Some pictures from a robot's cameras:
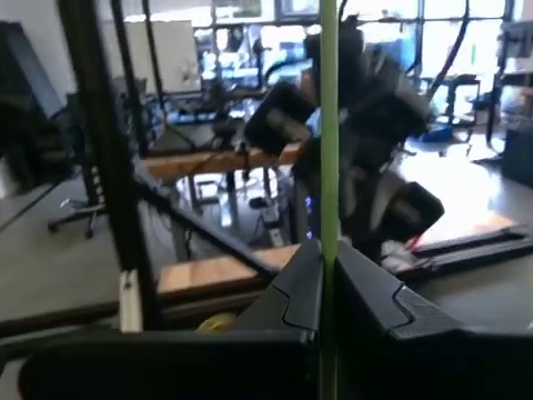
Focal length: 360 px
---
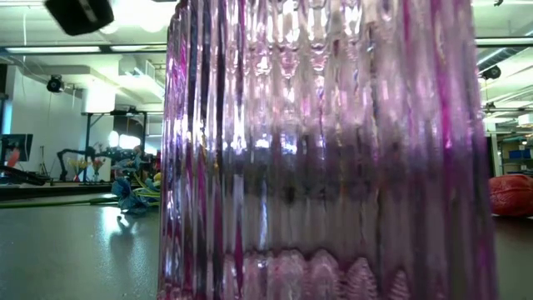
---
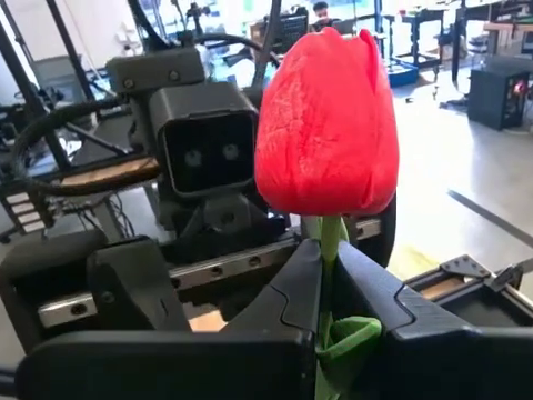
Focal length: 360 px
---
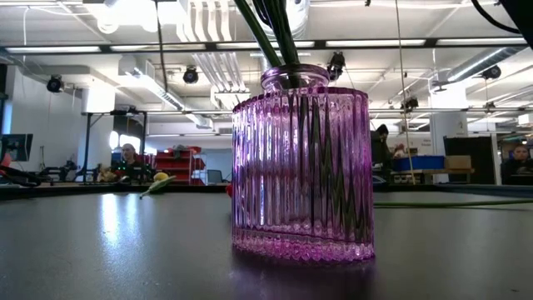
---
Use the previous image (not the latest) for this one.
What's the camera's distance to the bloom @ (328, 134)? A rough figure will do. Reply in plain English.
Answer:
The bloom @ (328, 134) appears at a camera distance of 0.08 metres.
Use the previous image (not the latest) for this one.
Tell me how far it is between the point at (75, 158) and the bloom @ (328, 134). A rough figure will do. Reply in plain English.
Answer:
The segment joining the point at (75, 158) and the bloom @ (328, 134) has a length of 1.63 metres.
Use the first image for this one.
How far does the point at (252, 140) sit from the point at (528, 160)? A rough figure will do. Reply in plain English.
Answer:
The vector from the point at (528, 160) to the point at (252, 140) has a length of 3.69 metres.
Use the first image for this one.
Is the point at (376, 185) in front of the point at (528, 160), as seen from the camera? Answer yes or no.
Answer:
Yes
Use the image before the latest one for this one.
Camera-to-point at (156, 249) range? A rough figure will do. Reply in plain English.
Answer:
The depth of the point at (156, 249) is 0.15 metres.
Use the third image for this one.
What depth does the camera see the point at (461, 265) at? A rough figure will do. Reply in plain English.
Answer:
Along the camera's viewing axis, the point at (461, 265) is 0.61 metres out.
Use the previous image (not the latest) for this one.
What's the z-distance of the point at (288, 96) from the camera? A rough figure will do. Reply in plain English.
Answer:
From the lens, the point at (288, 96) is about 0.09 metres away.
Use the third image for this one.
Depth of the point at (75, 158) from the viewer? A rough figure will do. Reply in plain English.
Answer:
The point at (75, 158) lies at roughly 1.51 metres from the camera.
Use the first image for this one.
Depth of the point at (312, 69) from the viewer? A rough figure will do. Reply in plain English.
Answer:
From where the picture was taken, the point at (312, 69) is about 0.33 metres away.
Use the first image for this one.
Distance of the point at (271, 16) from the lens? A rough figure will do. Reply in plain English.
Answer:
The camera depth at the point at (271, 16) is 4.47 metres.
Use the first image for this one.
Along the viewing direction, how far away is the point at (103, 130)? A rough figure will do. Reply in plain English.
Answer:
The point at (103, 130) is at a depth of 0.45 metres.
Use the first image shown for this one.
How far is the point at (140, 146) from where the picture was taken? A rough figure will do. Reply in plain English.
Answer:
The camera is separated from the point at (140, 146) by 1.63 metres.
